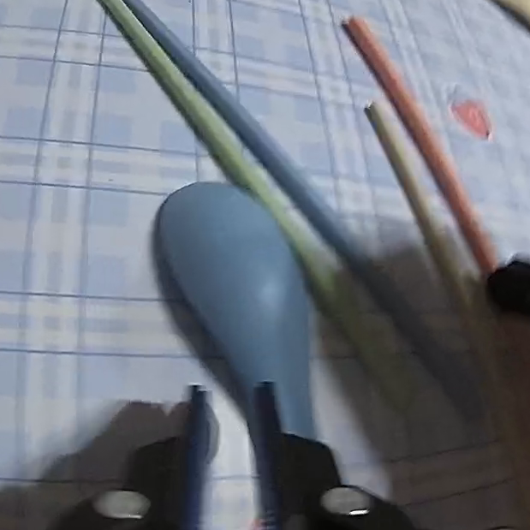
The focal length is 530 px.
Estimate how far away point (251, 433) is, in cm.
14.4
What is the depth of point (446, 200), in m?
0.202
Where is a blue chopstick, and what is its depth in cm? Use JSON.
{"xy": [266, 151], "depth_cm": 17.8}
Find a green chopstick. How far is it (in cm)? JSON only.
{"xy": [333, 294], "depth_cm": 16.7}
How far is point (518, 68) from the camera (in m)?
0.271
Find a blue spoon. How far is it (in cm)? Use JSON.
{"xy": [223, 252], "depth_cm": 14.2}
